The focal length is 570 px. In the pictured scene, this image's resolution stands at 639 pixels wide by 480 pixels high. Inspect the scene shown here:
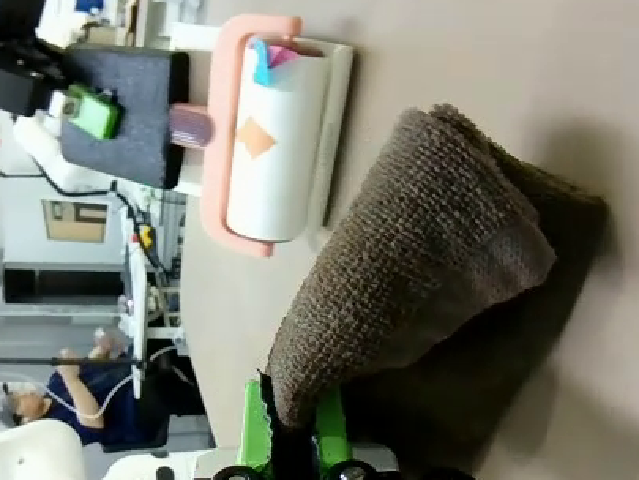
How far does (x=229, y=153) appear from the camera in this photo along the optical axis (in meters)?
0.318

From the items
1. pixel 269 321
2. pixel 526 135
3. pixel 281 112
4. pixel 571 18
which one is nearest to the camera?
pixel 571 18

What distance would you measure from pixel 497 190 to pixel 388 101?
15.0cm

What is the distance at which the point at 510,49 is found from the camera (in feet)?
0.622

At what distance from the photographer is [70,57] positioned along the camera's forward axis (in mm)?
339

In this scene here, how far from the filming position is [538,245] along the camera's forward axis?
140mm

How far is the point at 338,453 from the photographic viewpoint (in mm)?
119

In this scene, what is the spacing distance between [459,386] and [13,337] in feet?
16.666

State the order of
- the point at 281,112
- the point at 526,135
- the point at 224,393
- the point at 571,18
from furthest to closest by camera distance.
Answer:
the point at 224,393 > the point at 281,112 > the point at 526,135 > the point at 571,18

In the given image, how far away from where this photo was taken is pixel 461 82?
21.7 centimetres

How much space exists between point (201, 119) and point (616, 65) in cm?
23.4

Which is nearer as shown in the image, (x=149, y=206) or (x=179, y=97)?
(x=179, y=97)

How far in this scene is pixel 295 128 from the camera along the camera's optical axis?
299 mm

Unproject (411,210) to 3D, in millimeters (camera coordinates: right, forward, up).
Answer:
(21, 131, 7)

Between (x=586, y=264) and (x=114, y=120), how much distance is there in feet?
0.928

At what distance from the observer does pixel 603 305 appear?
0.152m

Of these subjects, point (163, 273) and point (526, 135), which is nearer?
point (526, 135)

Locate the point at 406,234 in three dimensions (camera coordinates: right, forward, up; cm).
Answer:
(2.0, 13.1, 0.1)

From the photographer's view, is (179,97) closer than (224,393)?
Yes

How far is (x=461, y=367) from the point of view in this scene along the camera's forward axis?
0.188 meters

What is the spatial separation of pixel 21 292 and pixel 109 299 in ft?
3.104

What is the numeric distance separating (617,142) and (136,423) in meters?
2.505

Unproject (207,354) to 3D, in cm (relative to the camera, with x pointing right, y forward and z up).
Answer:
(-12.7, 64.4, -13.1)
